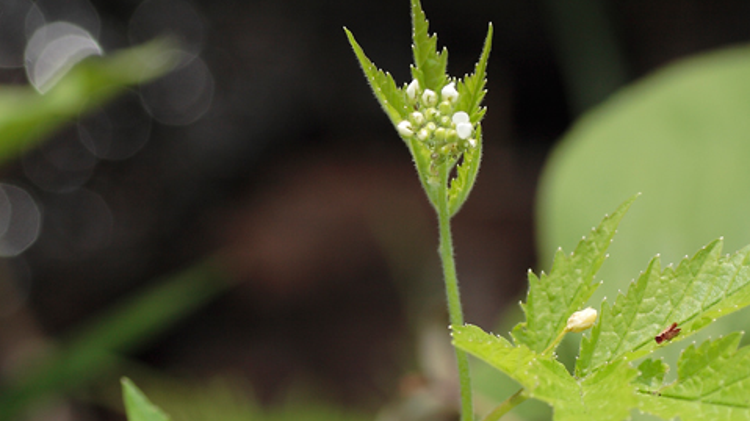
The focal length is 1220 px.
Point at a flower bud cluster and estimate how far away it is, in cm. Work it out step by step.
Pixel: (437, 119)
Opposite edges: (404, 93), (470, 147)
Size in pixels = sqrt((470 - 404)^2 + (147 - 93)^2) = 85 px
Actual size: about 1.3 cm
Distance = focal length * actual size / size in pixels = 1220 * 1.3 / 85 = 18.7 cm
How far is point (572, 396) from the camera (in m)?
0.185
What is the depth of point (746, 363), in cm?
18.3
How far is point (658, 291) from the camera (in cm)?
18.9
